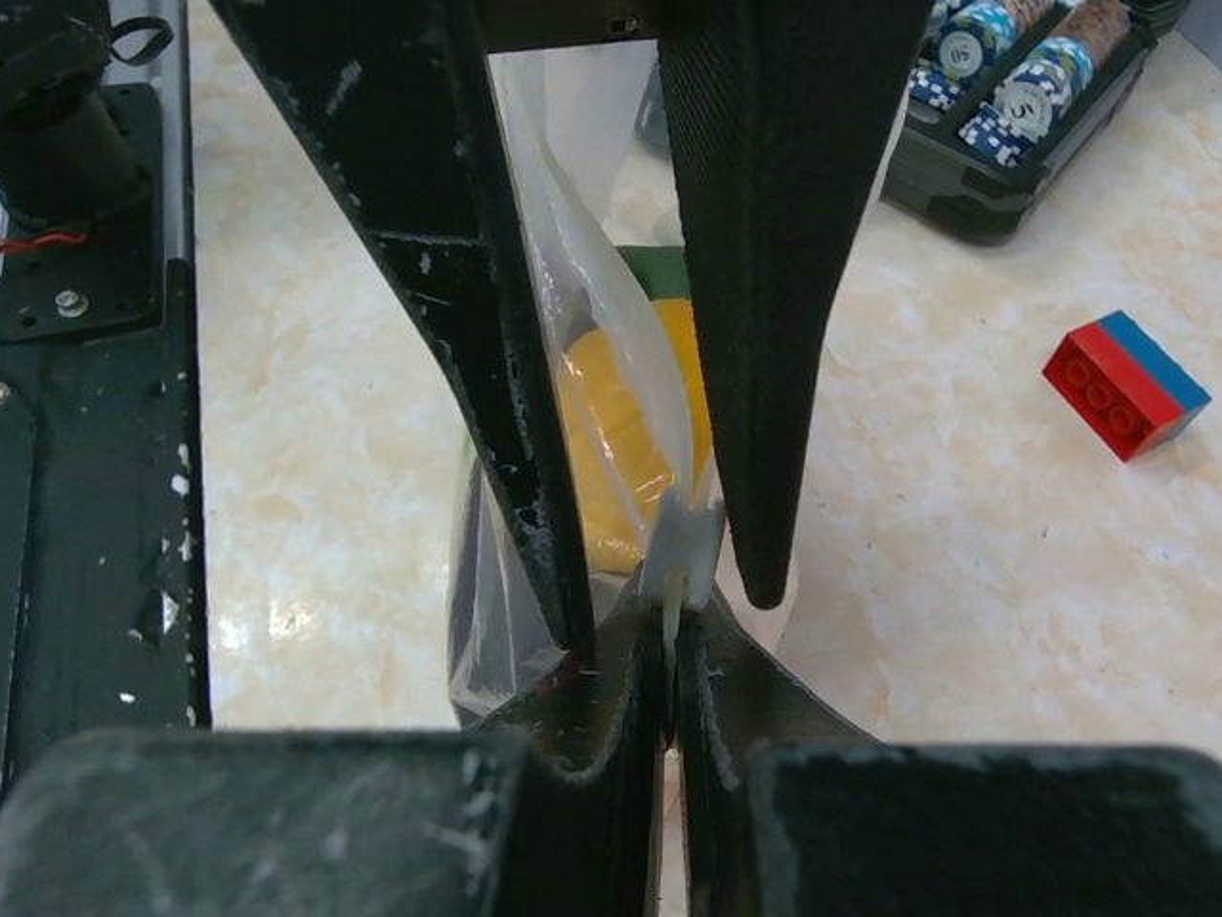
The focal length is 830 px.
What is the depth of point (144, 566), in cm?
34.2
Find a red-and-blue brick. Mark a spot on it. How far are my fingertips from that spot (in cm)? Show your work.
Where the fingertips would meet: pixel (673, 578), depth ≈ 14.9 cm
Red-and-blue brick: pixel (1114, 373), depth ≈ 39.7 cm
Ahead = object depth − fingertip depth = 39.7 − 14.9 = 24.8 cm
Right of the fingertips ≈ 20.6 cm
Down from the fingertips ≈ -6.4 cm
Distance = √(ahead² + right² + down²) = √(24.8² + 20.6² + (-6.4)²) = 32.9 cm
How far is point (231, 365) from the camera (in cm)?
40.2
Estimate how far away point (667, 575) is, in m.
0.116
